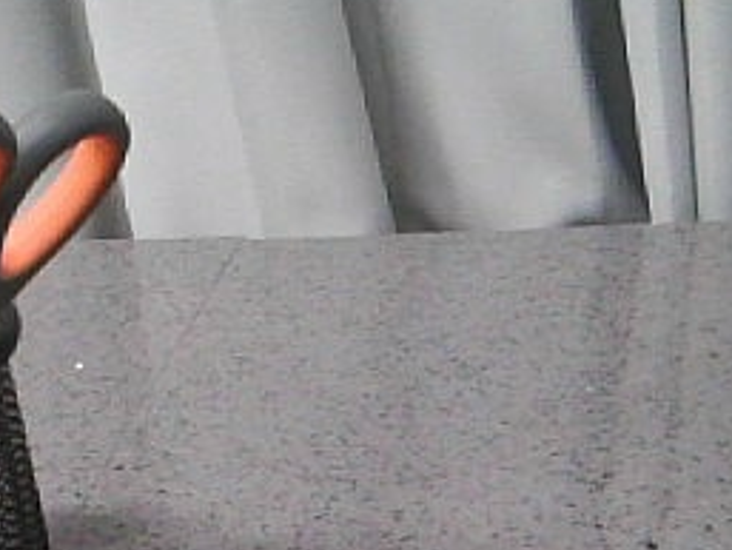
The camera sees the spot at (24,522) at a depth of 13.8 inches.
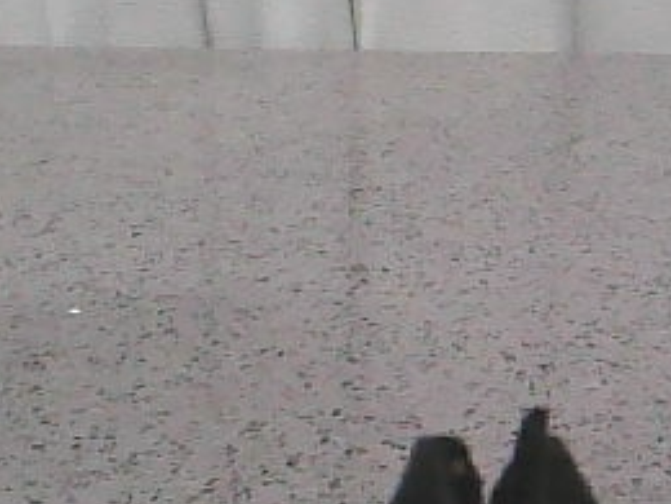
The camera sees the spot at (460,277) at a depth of 15.0 inches.
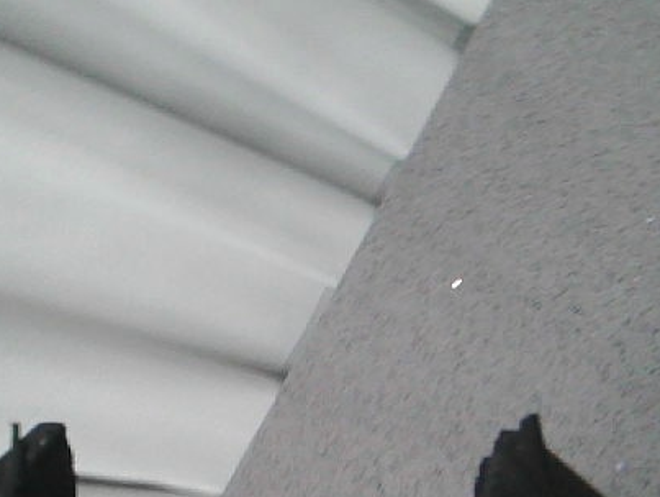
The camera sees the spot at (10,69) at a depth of 16.6 inches.
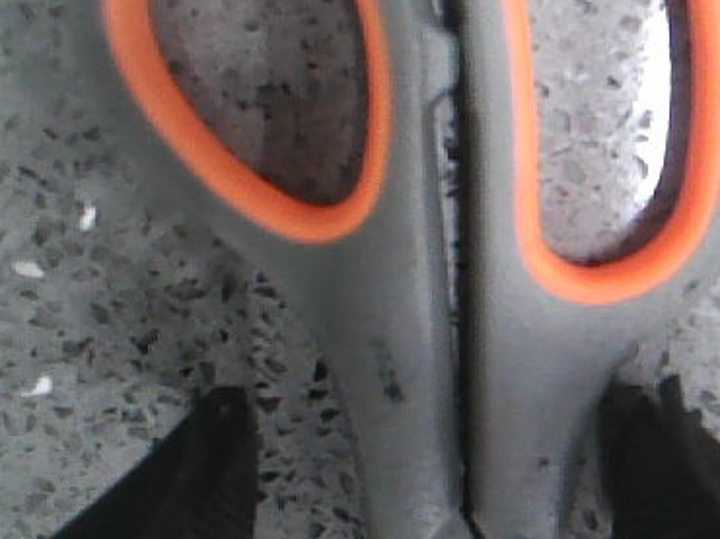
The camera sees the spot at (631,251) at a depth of 4.7 inches.
